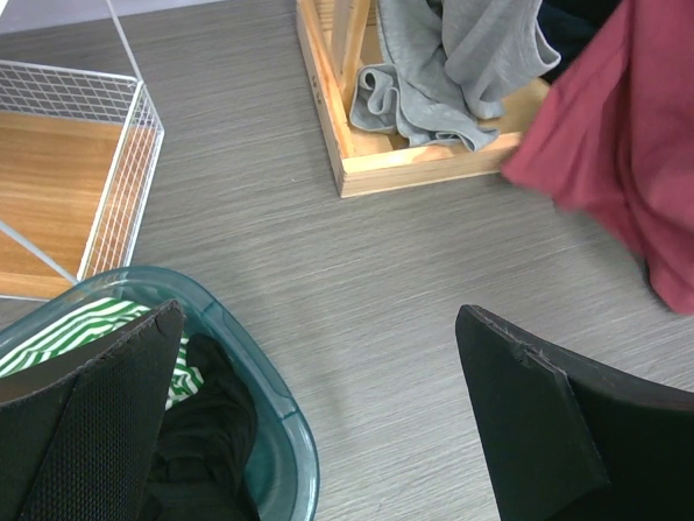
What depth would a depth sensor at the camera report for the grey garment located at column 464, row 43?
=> 38.3 cm
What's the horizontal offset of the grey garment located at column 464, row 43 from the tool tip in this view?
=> 11.6 cm to the right
